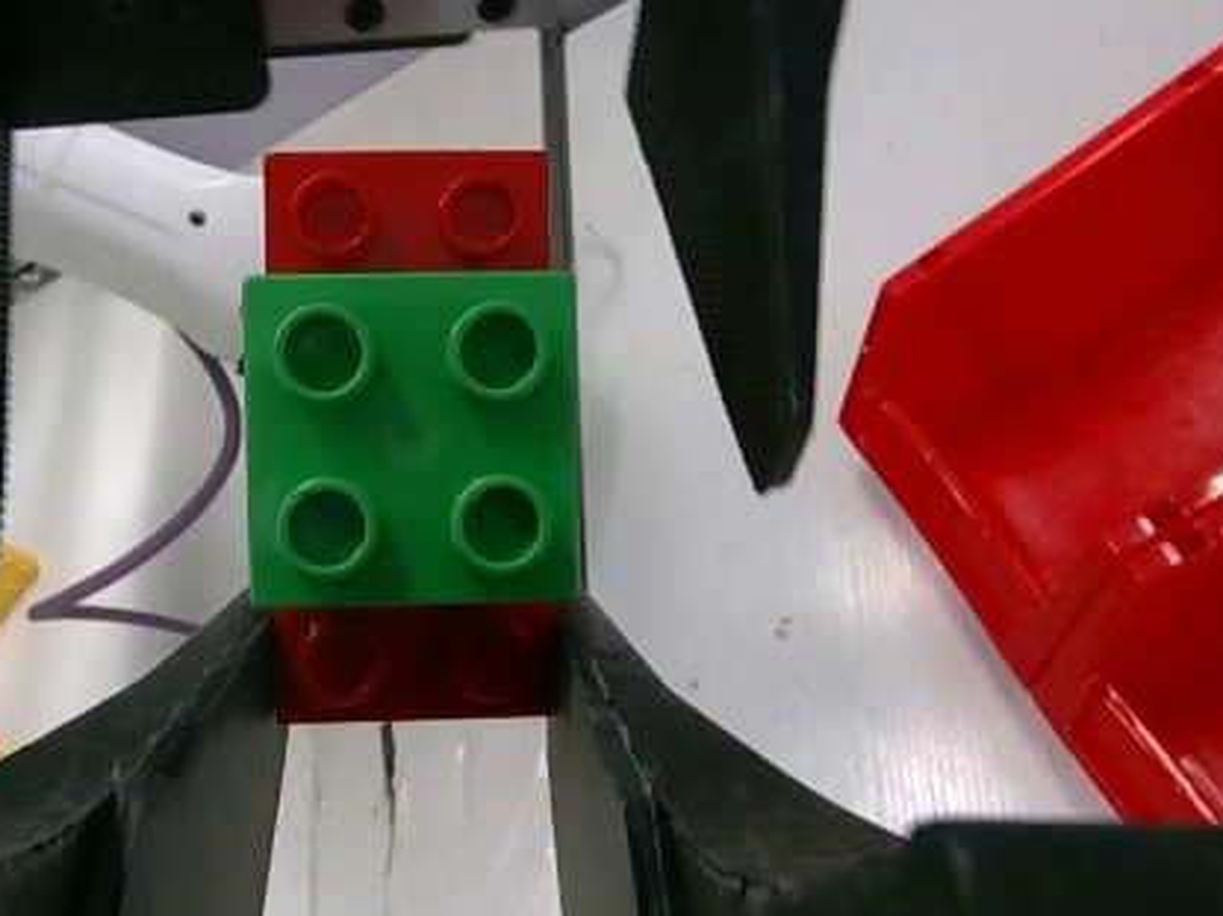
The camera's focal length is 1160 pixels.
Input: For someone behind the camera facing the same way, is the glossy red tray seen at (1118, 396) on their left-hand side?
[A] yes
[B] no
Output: [B] no
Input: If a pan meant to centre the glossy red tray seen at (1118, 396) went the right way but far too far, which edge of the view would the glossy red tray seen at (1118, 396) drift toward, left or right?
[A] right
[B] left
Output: [B] left
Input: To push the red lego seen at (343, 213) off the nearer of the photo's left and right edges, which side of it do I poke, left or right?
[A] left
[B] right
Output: [B] right
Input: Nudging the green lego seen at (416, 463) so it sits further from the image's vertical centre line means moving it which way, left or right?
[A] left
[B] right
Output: [A] left
